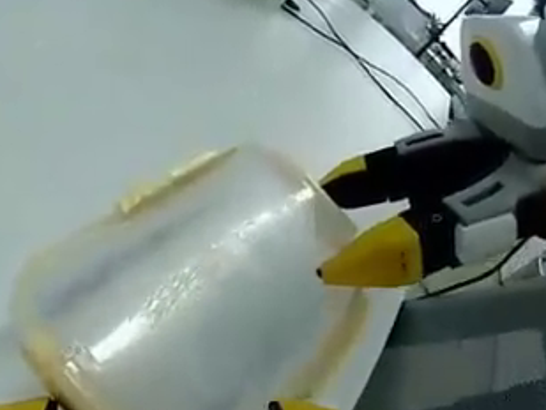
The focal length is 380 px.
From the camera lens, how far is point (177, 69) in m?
0.353

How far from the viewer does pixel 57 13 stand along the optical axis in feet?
0.998

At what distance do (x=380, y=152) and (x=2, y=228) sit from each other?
222 millimetres

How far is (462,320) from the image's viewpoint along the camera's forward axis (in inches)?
11.99

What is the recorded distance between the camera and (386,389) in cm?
30.9

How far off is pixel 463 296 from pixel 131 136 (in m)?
0.323

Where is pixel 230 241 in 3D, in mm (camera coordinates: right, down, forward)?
(-20, 17, 174)

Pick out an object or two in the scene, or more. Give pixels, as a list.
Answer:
- container (181,306)
- yellow latch (168,175)

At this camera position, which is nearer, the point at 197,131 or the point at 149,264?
the point at 149,264

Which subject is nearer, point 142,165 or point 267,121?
point 142,165

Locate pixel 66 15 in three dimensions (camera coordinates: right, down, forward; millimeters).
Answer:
(-199, -206, 311)

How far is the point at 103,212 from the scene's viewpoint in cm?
21.0

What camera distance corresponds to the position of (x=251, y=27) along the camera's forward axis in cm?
55.0

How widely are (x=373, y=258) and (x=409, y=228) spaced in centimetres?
2.0

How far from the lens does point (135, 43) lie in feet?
1.121

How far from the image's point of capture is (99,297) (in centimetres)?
13.0

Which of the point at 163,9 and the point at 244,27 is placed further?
the point at 244,27

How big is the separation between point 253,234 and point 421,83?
1.243 meters
